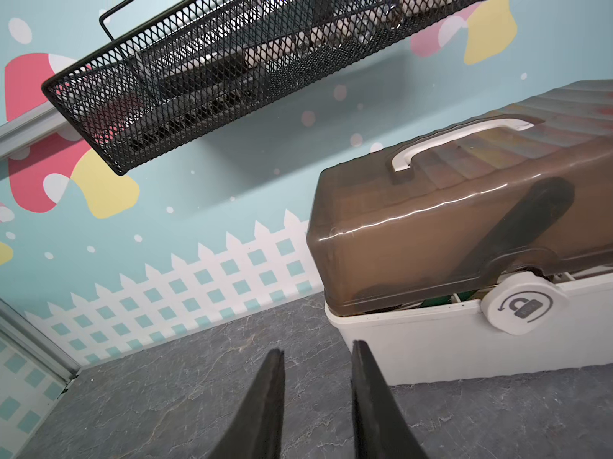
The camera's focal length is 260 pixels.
For point [476, 389] and point [239, 194], which is farther from the camera? Answer: My answer is point [239, 194].
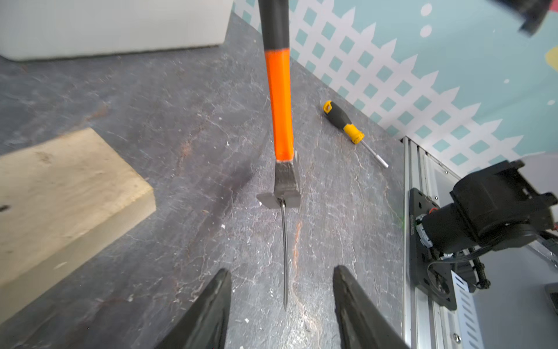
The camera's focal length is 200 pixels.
For point [395, 26] and point [102, 168], which is farther from the camera? Answer: My answer is point [395, 26].
